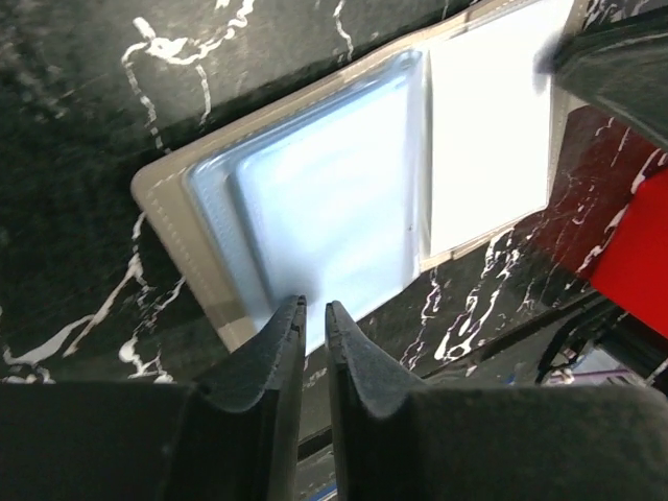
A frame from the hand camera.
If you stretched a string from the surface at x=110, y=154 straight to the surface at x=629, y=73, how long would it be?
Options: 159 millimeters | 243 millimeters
159 millimeters
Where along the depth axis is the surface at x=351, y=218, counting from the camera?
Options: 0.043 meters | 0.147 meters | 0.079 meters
0.147 meters
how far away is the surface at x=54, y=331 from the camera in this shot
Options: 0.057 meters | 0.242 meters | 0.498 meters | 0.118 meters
0.118 meters
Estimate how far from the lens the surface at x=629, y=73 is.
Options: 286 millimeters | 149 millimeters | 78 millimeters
149 millimeters
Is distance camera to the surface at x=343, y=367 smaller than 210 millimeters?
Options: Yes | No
Yes
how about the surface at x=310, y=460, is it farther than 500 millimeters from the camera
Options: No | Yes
No
